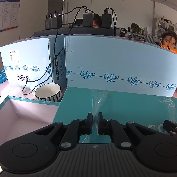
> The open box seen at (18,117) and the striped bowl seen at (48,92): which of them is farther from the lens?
striped bowl
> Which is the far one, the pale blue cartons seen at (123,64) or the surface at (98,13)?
surface at (98,13)
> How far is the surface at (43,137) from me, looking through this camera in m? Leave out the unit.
0.064
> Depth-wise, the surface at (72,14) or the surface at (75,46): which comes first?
surface at (75,46)
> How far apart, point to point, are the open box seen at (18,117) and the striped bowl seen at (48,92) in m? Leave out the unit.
0.171
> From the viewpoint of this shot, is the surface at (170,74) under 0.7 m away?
yes
